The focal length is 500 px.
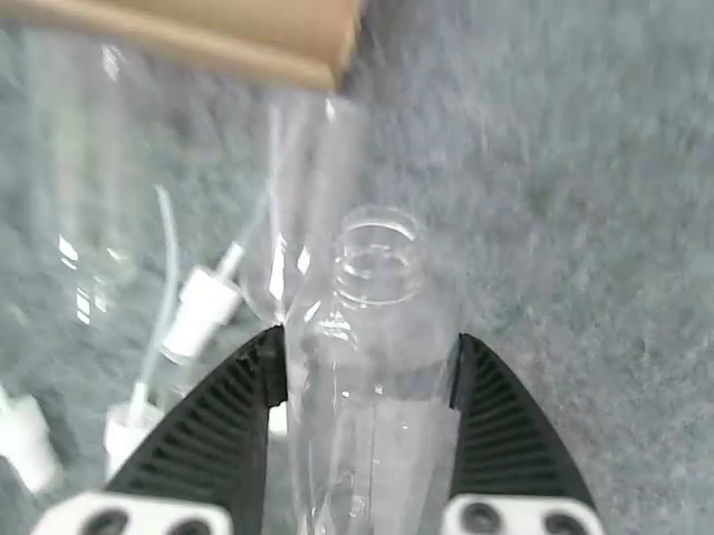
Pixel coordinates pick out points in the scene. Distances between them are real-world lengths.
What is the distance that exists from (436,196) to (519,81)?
0.064m

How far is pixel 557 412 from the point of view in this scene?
0.851ft

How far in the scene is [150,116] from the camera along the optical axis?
0.228 metres

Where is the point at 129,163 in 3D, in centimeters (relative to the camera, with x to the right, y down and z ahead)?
(-10.9, -4.8, 23.1)

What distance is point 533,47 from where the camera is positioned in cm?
23.0

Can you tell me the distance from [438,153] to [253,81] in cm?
9.0

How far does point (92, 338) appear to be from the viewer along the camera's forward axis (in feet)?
0.796

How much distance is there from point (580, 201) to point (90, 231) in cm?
23.2

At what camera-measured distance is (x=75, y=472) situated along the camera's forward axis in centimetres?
25.1

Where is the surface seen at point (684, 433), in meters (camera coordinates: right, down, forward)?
(0.166, 0.086, 0.263)

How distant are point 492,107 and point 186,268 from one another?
16.2 cm

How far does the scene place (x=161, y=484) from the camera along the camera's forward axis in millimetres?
83

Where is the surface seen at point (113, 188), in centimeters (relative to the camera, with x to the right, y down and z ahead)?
(-11.7, -3.7, 23.2)

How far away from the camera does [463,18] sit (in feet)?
0.742

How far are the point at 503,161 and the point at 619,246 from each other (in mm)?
72

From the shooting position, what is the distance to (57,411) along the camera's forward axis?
247mm

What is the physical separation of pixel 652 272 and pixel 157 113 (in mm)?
247

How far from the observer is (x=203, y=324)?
0.226m
